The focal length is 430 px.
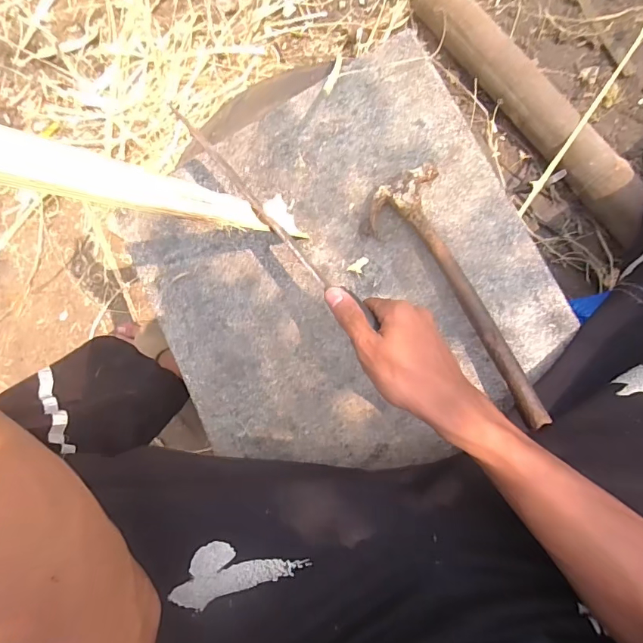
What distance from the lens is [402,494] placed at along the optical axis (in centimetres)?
39.4

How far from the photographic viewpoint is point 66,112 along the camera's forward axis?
36.04 inches

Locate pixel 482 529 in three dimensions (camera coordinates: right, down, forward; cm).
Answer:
(13.7, 17.8, 36.9)

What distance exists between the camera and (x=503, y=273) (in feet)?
1.59

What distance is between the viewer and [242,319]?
0.54 meters

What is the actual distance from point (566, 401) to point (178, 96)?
0.87 m

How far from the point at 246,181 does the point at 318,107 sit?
12.6cm

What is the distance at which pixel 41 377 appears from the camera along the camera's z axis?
531 mm

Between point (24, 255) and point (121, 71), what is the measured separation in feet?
1.43

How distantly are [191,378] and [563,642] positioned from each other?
445 mm

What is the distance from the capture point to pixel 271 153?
1.794 ft

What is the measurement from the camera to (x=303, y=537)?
1.209 feet

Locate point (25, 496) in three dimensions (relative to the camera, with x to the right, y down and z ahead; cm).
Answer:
(-13.0, 7.7, 19.0)

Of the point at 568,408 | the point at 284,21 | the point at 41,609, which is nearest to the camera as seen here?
the point at 41,609

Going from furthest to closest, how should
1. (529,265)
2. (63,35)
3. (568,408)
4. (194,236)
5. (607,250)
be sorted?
(63,35) > (607,250) > (194,236) > (529,265) > (568,408)

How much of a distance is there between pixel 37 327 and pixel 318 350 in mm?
709

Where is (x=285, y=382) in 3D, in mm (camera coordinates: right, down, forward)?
(-44, 74, 528)

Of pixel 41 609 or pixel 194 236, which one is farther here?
pixel 194 236

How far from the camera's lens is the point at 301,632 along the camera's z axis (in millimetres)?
352

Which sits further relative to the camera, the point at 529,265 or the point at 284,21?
the point at 284,21

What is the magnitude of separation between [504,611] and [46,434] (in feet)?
1.49

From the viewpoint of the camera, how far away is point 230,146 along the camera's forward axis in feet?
1.83

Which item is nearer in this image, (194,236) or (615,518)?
(615,518)
